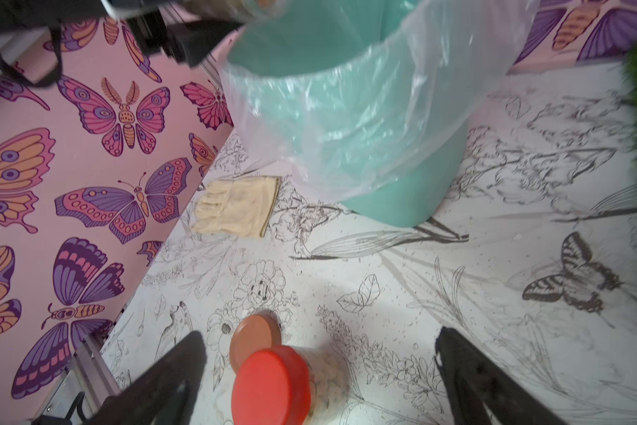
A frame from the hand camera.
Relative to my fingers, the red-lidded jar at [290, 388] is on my left.
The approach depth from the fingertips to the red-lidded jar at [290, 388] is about 5.3 centimetres.
